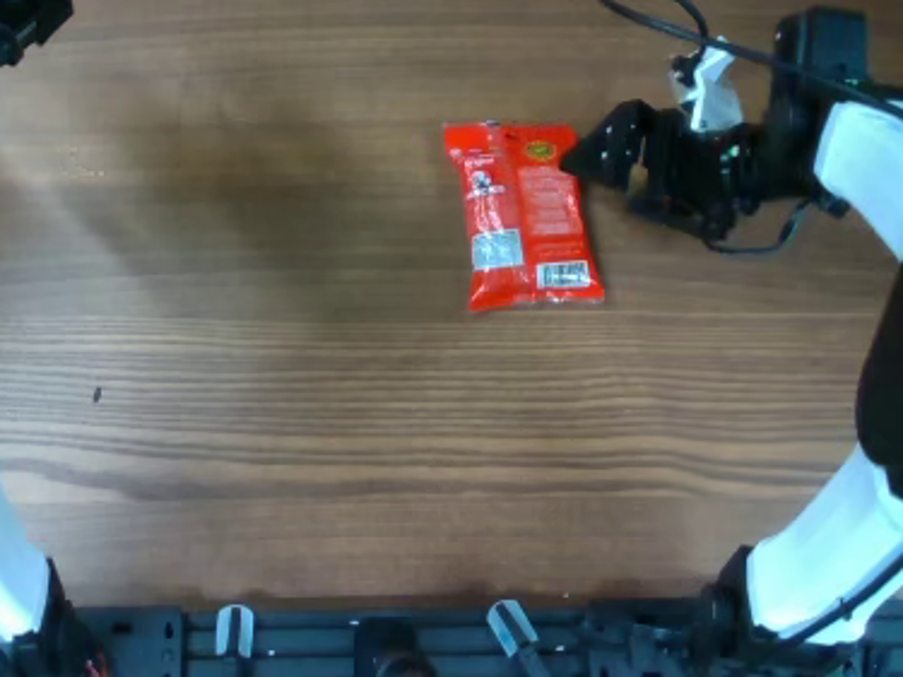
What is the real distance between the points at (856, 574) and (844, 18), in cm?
37.8
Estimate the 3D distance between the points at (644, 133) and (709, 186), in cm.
6.1
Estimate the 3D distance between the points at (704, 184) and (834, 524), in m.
0.29
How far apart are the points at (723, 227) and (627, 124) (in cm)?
12.2
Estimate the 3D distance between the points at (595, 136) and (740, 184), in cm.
11.6
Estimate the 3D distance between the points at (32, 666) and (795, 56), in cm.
65.4
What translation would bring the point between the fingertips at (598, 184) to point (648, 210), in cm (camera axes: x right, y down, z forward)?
4.6, 2.2, 1.2
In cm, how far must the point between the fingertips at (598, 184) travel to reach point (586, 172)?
6.7
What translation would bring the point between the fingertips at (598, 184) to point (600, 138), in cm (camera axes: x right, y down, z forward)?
-1.3, -3.2, -6.1
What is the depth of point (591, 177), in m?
0.84
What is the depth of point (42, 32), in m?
0.75
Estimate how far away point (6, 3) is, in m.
0.73
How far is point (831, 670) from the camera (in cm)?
68.8
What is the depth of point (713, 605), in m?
0.70
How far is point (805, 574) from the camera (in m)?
0.62
